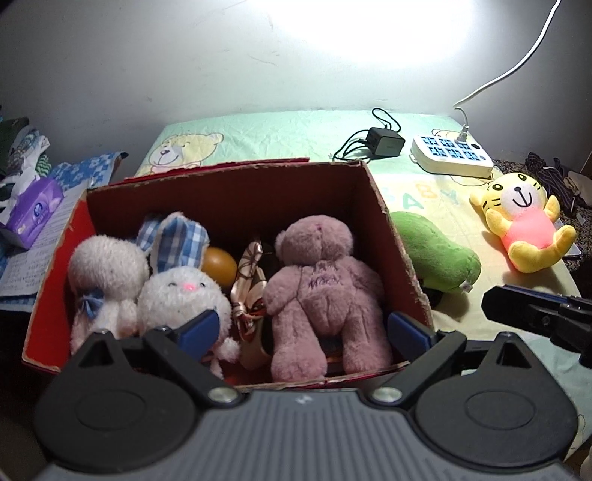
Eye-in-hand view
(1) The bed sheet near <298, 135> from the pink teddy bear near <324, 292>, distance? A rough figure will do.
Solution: 413 mm
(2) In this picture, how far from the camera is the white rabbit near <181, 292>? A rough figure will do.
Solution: 185 mm
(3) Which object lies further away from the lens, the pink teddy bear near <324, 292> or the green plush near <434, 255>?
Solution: the green plush
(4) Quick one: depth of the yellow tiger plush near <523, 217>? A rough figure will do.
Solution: 306 mm
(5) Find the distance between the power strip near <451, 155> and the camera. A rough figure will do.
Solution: 445 mm
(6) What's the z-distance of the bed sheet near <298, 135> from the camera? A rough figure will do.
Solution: 533 mm
